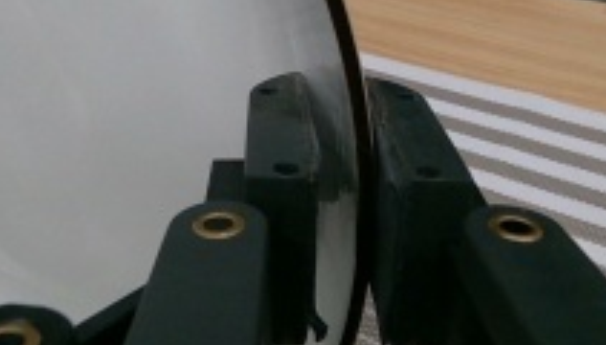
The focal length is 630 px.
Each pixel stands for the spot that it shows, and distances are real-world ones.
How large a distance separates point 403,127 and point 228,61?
0.128 feet

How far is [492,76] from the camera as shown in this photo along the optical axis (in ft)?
1.298

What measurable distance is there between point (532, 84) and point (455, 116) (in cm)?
5.7

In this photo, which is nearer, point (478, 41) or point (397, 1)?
point (478, 41)

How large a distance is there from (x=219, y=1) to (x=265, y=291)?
0.061 m

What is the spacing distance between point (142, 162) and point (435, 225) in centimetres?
7.9

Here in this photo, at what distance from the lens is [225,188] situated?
8.4 centimetres

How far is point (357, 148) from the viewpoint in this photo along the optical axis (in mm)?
86

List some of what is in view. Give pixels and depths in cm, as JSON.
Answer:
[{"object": "plate", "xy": [30, 53], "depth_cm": 14.4}]

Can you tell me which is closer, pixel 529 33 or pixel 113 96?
pixel 113 96

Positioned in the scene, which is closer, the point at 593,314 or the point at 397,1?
the point at 593,314

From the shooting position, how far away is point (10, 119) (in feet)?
0.513

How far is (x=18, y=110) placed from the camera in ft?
0.504

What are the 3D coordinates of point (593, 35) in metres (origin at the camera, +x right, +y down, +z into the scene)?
(0.192, -0.091, 0.412)

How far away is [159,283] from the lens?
63 millimetres

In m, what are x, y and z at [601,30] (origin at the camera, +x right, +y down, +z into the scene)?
(0.199, -0.095, 0.415)

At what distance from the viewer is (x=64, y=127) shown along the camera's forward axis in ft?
0.485

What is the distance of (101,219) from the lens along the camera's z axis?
0.488 ft
